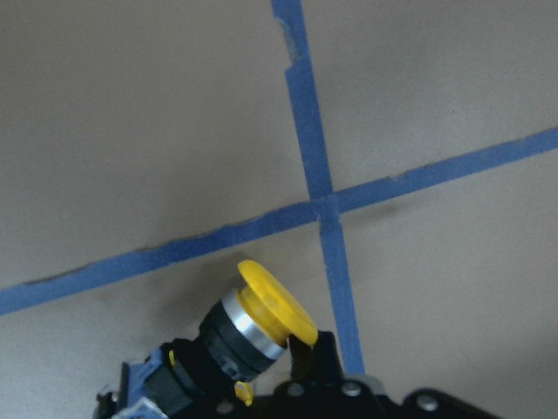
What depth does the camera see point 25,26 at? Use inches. 4.6 in
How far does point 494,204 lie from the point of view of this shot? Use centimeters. 18.2 cm
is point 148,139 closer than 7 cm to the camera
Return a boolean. false
